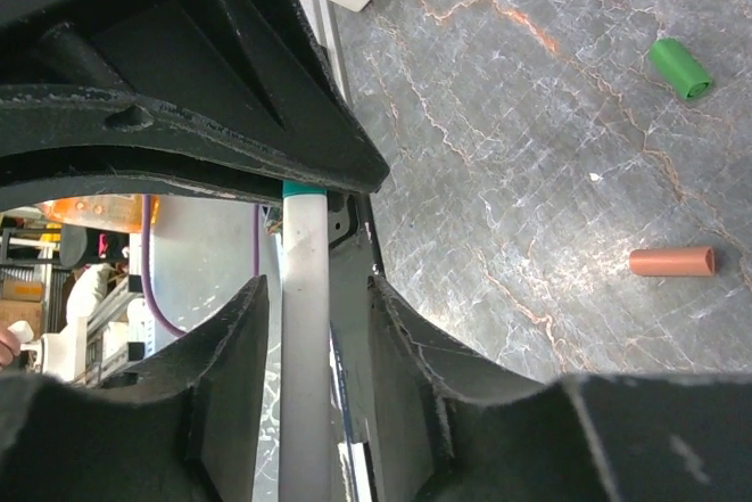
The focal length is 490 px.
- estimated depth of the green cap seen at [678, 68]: 0.22 m
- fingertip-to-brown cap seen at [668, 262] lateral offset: Right by 0.16 m
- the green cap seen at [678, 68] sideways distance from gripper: Right by 0.16 m
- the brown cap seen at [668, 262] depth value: 0.22 m
